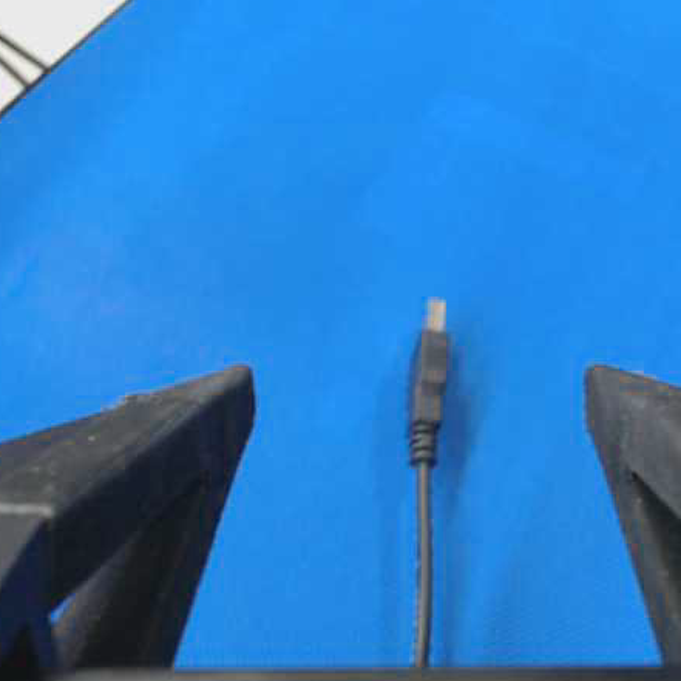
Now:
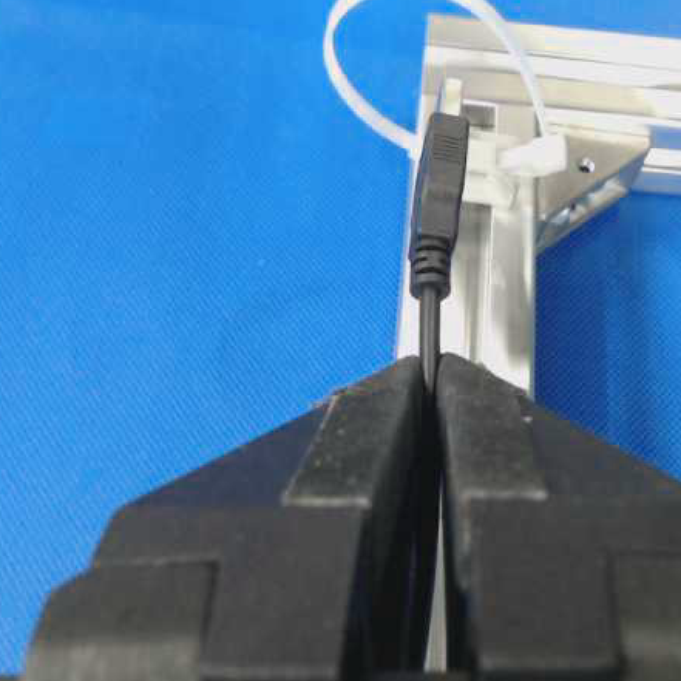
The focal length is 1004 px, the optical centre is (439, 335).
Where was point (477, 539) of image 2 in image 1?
on the gripper
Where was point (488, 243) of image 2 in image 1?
out of view
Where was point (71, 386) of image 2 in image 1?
out of view
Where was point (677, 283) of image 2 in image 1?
out of view
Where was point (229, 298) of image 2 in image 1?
out of view
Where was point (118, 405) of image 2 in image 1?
out of view
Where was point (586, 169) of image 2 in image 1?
out of view
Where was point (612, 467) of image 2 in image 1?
on the gripper
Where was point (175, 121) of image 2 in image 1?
out of view
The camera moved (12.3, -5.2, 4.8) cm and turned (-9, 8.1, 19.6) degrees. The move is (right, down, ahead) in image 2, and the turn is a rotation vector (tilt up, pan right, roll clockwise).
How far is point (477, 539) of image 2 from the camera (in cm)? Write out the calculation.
Match in image 1: it moves with the camera, so can't triangulate
Depth ≈ 8.9 cm
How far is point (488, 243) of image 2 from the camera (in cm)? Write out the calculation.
Match in image 1: out of view, so can't triangulate
Depth ≈ 22.4 cm
